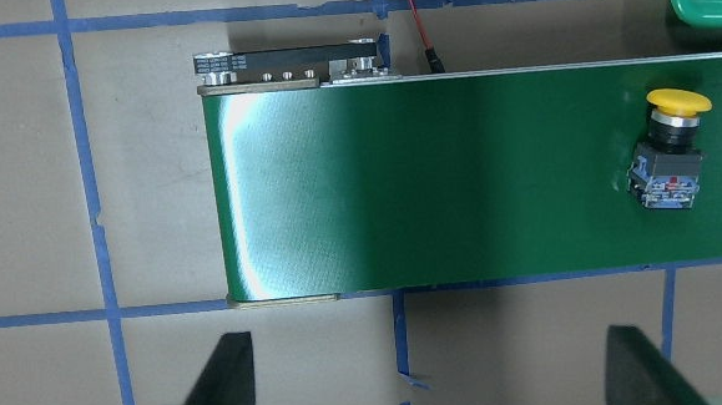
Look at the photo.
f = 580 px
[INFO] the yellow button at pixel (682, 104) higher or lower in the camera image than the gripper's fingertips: higher
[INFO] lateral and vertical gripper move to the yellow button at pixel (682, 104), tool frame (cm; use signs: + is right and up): +19, +5
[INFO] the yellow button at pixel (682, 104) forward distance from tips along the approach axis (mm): 230
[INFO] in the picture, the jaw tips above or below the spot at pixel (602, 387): above
